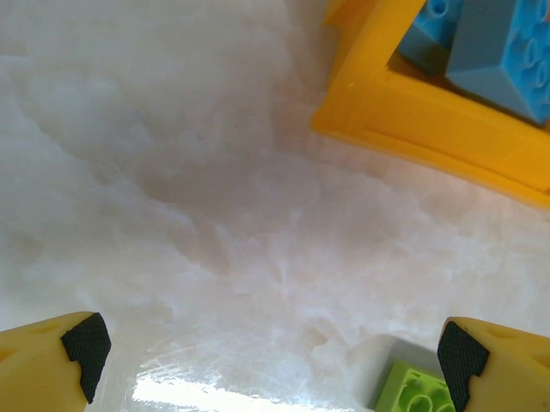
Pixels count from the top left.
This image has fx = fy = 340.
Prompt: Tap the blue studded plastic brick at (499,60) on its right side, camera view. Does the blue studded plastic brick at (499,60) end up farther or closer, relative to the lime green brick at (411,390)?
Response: closer

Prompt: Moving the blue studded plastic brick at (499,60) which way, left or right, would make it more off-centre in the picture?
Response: right

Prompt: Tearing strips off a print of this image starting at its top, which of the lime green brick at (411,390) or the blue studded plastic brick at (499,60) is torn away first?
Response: the blue studded plastic brick

